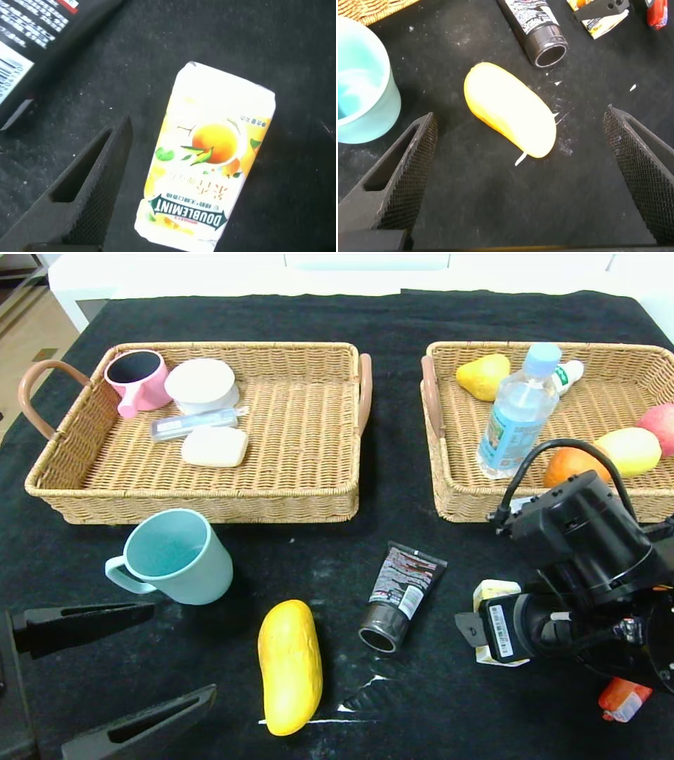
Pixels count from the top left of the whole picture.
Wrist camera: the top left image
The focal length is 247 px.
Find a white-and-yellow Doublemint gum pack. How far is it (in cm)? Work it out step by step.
Position in the image: (208, 177)
Endpoints: (156, 146), (246, 176)
Size in pixels = √((246 − 156)² + (176 − 146)²) = 95 px
Actual size ≈ 4.0 cm
Depth = focal length × actual size ÷ size in pixels = 247 × 4.0 ÷ 95 = 10.4 cm
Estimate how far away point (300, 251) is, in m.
0.165
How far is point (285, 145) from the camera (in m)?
0.140
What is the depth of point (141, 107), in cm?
13.4
